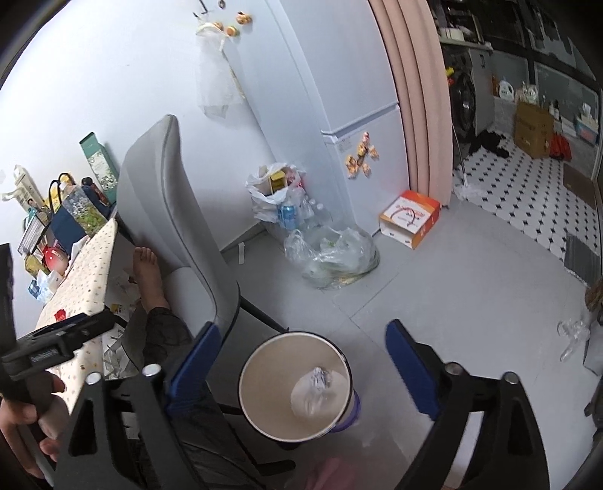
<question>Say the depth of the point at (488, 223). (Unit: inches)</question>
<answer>36.2</answer>
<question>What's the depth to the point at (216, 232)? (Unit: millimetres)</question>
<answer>1269</answer>
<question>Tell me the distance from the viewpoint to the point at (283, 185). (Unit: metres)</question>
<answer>1.108</answer>
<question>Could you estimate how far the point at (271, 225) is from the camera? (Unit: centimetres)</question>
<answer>119.3</answer>
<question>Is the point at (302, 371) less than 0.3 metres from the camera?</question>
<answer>no</answer>
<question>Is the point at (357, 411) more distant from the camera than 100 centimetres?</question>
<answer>no</answer>
